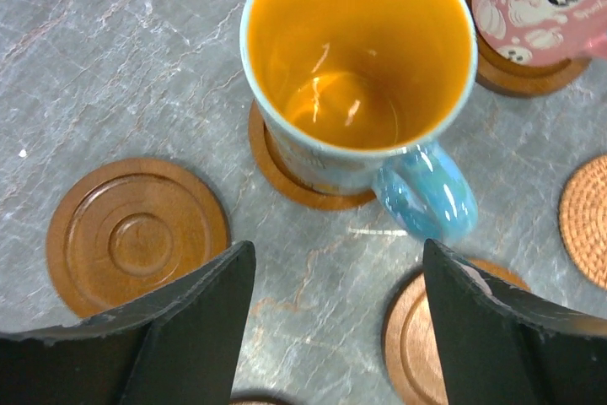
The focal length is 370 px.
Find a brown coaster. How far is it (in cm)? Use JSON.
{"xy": [138, 228], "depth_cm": 23.0}
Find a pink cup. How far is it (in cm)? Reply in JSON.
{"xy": [540, 31], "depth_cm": 21.1}
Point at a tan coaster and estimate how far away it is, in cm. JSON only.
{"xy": [511, 79], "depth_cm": 25.0}
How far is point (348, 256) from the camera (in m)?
0.24
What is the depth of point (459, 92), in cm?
13.1
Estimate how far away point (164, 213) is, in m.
0.23
